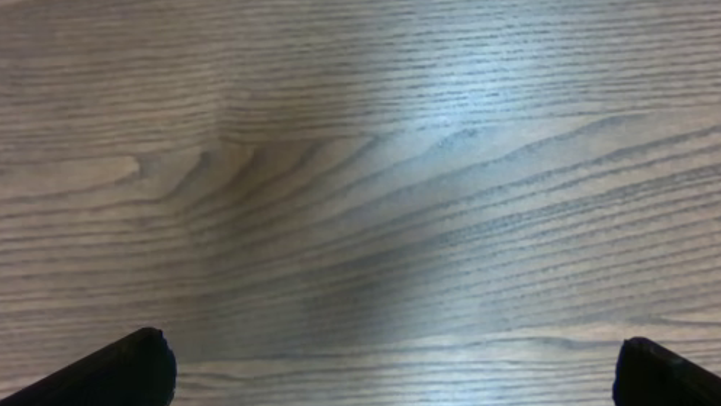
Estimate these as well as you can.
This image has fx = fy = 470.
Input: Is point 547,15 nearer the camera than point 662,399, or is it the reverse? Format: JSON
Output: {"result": "point 662,399"}
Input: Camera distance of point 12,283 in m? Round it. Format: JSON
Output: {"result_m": 0.28}
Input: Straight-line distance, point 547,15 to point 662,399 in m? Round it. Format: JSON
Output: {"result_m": 0.22}
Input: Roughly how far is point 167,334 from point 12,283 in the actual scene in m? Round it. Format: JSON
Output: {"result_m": 0.09}
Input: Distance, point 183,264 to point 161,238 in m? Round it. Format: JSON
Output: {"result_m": 0.02}
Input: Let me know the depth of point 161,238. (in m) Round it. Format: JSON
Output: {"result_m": 0.27}
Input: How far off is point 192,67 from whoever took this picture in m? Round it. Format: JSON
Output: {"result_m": 0.26}
